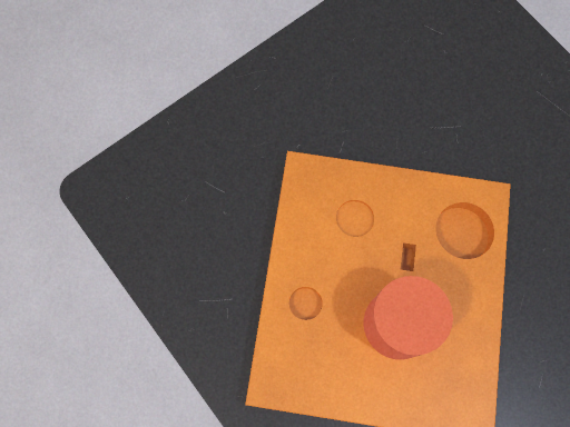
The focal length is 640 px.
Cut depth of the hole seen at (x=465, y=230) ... 1.2 cm
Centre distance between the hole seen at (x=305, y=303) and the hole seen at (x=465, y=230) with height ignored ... 10.3 cm
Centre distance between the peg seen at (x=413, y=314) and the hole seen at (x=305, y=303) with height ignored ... 5.3 cm
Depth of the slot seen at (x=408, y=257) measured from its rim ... 1.2 cm
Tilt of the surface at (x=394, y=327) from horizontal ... 0°
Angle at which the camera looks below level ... 74°
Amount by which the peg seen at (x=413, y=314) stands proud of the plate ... 4.3 cm
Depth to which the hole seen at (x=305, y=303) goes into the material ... 0.7 cm
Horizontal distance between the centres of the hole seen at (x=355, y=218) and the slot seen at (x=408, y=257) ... 3.8 cm
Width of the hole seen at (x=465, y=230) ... 3.4 cm
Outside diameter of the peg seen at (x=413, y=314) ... 3.9 cm
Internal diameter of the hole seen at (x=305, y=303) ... 1.9 cm
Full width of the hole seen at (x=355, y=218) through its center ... 2.3 cm
